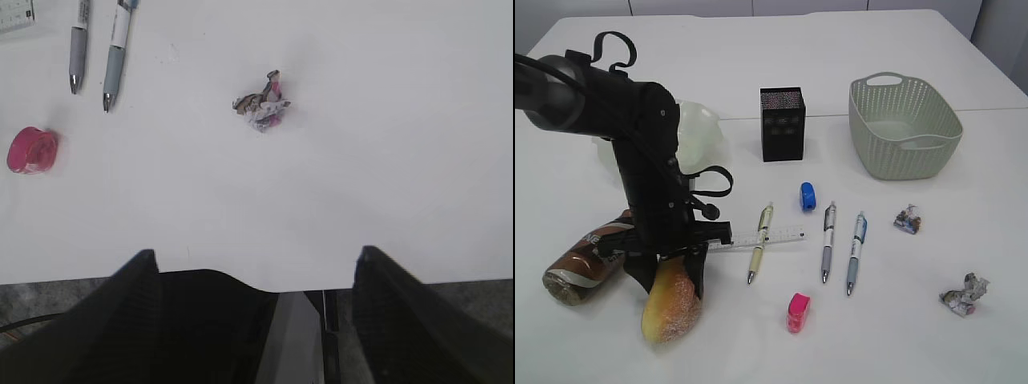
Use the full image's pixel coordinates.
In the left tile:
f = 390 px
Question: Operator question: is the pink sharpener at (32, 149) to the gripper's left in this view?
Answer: Yep.

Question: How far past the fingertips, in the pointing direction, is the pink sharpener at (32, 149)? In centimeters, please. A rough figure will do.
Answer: 22 cm.

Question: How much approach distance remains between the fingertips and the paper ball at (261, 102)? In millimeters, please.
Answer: 168 mm.

